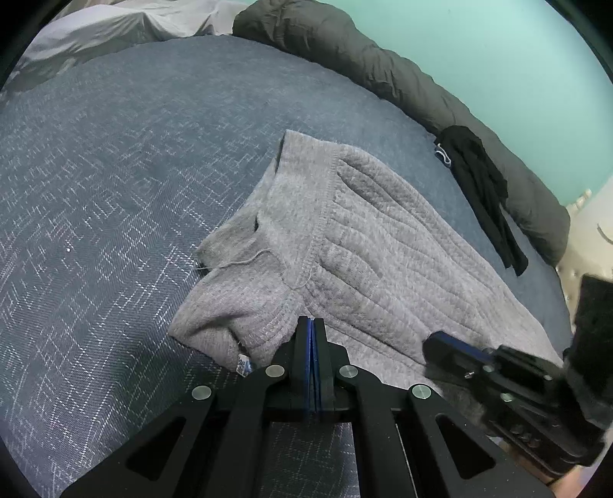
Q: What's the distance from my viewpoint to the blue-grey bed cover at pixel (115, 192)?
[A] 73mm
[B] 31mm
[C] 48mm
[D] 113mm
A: D
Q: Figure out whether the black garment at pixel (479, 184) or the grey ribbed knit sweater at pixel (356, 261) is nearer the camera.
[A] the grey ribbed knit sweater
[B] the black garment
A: A
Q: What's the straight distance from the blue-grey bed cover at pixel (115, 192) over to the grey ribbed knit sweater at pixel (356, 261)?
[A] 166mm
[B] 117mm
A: A
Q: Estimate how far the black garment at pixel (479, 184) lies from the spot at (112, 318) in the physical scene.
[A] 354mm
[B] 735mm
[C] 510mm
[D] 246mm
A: B
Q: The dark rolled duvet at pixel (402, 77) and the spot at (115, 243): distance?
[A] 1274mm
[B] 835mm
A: B
